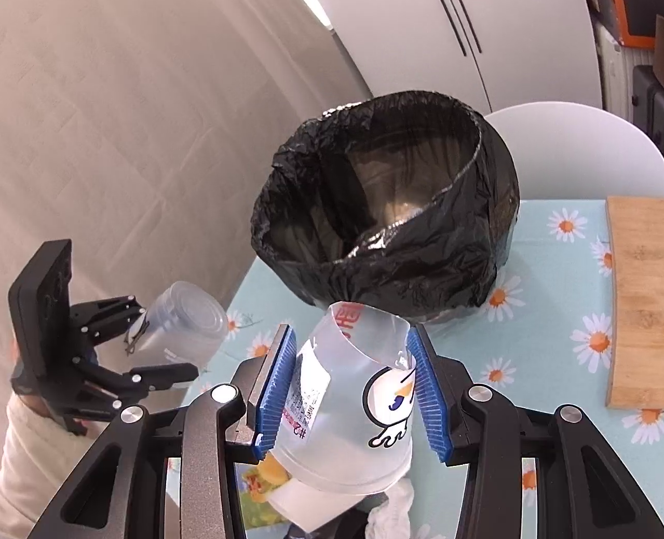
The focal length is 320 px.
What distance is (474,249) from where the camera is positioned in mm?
211

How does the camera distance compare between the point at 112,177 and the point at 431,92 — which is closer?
the point at 431,92

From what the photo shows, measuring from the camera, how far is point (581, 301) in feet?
0.860

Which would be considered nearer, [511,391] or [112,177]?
[511,391]

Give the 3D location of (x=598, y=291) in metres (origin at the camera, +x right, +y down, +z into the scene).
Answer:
(0.283, 0.028, 0.254)

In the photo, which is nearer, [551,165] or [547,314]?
[547,314]

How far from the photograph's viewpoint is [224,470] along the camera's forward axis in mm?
56

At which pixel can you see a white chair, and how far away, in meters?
(582, 148), 0.327 meters

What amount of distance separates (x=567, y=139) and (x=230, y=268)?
0.798 metres

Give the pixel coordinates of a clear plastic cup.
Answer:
(348, 402)

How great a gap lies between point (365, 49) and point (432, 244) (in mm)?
1262

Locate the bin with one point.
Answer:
(384,216)

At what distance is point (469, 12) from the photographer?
0.776 meters

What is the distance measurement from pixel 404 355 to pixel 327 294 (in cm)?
14.9

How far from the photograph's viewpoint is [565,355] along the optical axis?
246mm

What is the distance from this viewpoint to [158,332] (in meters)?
0.214

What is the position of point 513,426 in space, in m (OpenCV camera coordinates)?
(0.042, 0.038, 0.061)

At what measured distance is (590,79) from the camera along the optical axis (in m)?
0.732

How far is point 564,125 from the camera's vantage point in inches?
13.19

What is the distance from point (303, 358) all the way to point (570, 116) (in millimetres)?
478
